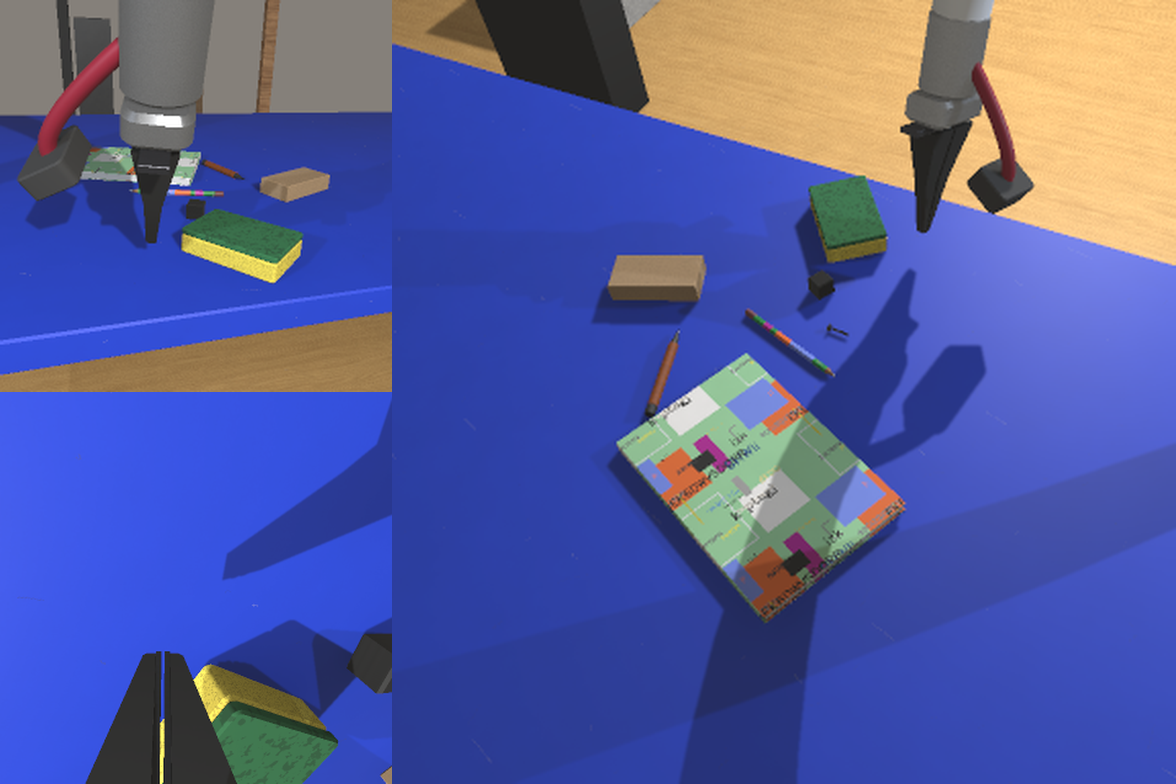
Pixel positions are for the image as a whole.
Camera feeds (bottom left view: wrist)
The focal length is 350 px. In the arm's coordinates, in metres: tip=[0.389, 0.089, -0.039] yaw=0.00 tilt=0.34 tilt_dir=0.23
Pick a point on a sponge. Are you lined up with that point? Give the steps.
Sponge: at (260, 738)
Where the gripper would land: (137, 613)
Offset right in the image: about 0.037 m
Offset up in the image: about -0.045 m
Image right, in the arm's axes = (cos(yaw), sin(yaw)) = (cos(0.00), sin(0.00)) = (1.000, 0.000)
Image up, in the arm's axes = (-sin(yaw), cos(yaw)) = (0.000, 1.000)
Move = offset right * image right + offset up * image up = 0.037 * (1.000, 0.000) + (-0.045) * (0.000, 1.000) = (0.037, -0.045) m
New position = tip + move = (0.389, 0.089) + (0.037, -0.045) = (0.426, 0.044) m
Distance to move = sqrt(0.037^2 + (-0.045)^2) = 0.058 m
Lined up (within 0.02 m)? 0.058 >= 0.02, so no
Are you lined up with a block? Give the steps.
Block: at (386, 662)
Where the gripper would land: (137, 613)
Offset right in the image: about 0.105 m
Offset up in the image: about -0.037 m
Image right, in the arm's axes = (cos(yaw), sin(yaw)) = (cos(0.00), sin(0.00)) = (1.000, 0.000)
Image up, in the arm's axes = (-sin(yaw), cos(yaw)) = (0.000, 1.000)
Move = offset right * image right + offset up * image up = 0.105 * (1.000, 0.000) + (-0.037) * (0.000, 1.000) = (0.105, -0.037) m
New position = tip + move = (0.389, 0.089) + (0.105, -0.037) = (0.494, 0.052) m
Distance to move = sqrt(0.105^2 + (-0.037)^2) = 0.111 m
Lined up (within 0.02 m)? 0.111 >= 0.02, so no
